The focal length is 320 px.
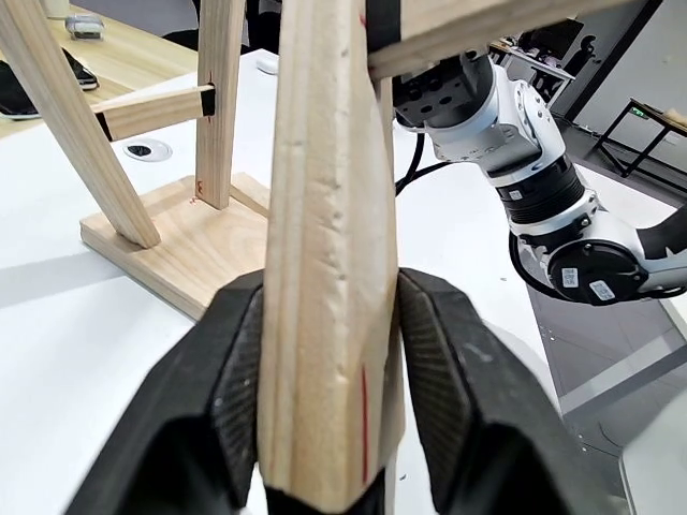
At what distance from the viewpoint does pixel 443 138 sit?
0.757 feet

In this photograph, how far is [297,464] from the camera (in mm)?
62

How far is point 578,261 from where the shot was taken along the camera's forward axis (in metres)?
0.275

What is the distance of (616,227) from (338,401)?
0.312 metres

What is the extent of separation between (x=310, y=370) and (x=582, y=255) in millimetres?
294

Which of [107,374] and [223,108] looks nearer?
[107,374]

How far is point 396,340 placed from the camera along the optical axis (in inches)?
3.23

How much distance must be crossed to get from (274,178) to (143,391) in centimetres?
4.8

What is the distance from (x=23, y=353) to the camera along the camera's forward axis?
0.238 meters

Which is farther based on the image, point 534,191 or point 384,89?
point 534,191

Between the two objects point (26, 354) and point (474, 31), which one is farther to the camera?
point (26, 354)

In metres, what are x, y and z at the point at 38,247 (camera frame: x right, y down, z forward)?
(-0.283, -0.017, 0.303)

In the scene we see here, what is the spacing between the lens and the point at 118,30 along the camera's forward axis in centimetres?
75.2

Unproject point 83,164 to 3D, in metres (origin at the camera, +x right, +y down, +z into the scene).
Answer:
(-0.189, -0.074, 0.238)

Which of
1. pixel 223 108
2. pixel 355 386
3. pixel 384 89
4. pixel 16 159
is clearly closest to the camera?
pixel 355 386

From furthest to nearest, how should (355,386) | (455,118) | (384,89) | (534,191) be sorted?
(534,191)
(455,118)
(384,89)
(355,386)

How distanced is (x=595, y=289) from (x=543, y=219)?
7.6 centimetres

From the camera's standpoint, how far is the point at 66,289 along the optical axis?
0.927 feet

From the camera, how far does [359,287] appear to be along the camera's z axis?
0.219 ft

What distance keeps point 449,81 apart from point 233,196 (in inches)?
11.54

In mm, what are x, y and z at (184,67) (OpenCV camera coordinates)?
(-342, -432, 709)

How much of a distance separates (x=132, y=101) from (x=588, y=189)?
370mm

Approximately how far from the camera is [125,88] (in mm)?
572
